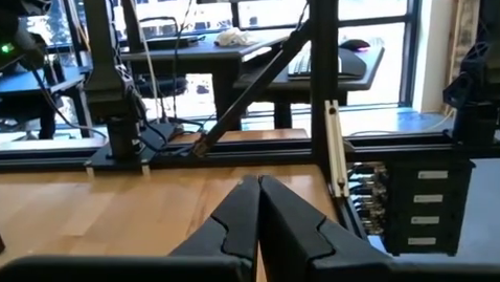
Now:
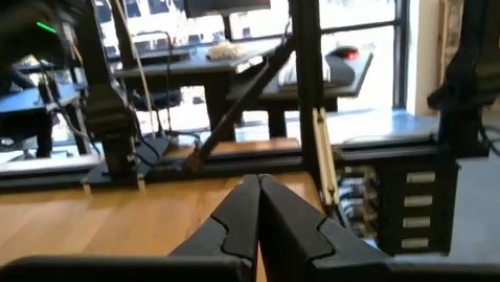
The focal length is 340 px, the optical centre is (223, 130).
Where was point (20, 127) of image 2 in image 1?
[24, 108]
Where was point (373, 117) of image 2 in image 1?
[379, 114]
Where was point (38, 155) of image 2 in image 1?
[40, 137]
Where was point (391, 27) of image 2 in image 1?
[402, 23]
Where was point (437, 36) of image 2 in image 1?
[449, 33]
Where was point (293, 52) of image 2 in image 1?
[308, 41]
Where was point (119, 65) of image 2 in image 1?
[126, 48]
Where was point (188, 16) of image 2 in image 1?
[198, 1]
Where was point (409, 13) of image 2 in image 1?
[421, 8]
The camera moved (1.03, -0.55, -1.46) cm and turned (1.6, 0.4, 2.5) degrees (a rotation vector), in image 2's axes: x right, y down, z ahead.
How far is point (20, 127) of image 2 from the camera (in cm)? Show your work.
Same point in image 1: (24, 108)
Lens distortion: small
Corrected for the turn = (24, 108) rotated by (-1.6, -0.4, -2.5) degrees = (20, 126)
Parallax in y = 126 − 127 = -1 px, too small to triangulate
Depth by eye ≈ 282.2 cm
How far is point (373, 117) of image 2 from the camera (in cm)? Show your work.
Same point in image 1: (379, 114)
Lens distortion: small
Corrected for the turn = (379, 114) rotated by (-1.6, -0.4, -2.5) degrees = (375, 117)
Parallax in x = 375 − 373 = 2 px, too small to triangulate
Depth by eye ≈ 335.6 cm
